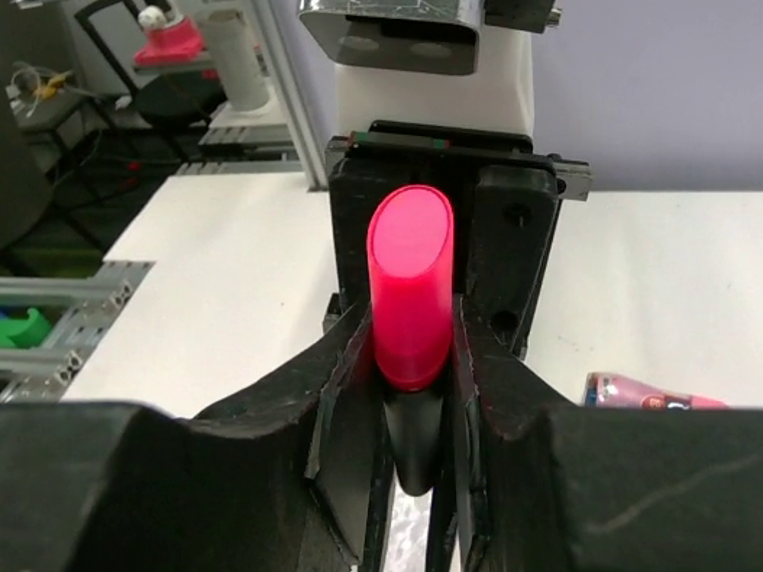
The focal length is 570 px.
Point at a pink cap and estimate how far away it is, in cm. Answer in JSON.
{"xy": [411, 230], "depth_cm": 10.6}
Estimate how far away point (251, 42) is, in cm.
112.4
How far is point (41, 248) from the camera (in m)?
2.360
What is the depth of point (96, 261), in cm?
224.1
